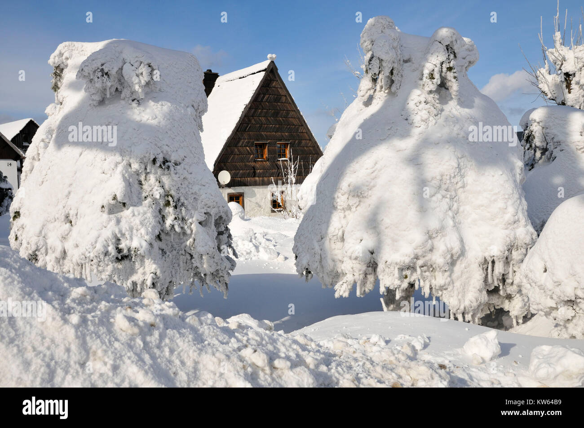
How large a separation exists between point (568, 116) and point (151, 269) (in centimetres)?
667

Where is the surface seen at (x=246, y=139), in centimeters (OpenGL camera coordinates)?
(-196, 324, -1742)

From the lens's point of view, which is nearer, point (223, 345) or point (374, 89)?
point (223, 345)

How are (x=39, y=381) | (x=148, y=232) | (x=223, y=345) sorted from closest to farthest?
1. (x=39, y=381)
2. (x=223, y=345)
3. (x=148, y=232)

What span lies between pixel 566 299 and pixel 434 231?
1.51 m

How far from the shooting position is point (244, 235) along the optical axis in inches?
450

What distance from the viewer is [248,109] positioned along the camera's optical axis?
17.2 metres

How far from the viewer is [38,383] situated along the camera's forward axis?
6.35 feet

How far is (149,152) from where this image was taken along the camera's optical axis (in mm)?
5133

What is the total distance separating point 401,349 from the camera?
11.3 feet

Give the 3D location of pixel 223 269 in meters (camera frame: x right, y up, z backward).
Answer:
(-0.95, -0.77, -5.60)

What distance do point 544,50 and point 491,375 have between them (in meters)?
14.9

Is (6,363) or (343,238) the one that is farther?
(343,238)

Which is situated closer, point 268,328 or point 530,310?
point 268,328

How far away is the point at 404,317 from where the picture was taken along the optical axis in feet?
15.3

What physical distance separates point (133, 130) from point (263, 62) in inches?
553

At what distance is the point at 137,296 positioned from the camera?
505 cm

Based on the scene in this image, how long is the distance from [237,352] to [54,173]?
423 centimetres

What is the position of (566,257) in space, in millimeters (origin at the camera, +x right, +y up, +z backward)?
(2739, -430, -4004)

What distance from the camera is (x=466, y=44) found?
5.93 m

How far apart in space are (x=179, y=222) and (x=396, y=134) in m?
3.13

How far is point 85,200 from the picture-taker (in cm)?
507

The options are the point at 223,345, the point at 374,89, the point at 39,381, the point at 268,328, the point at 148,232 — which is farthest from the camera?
the point at 374,89
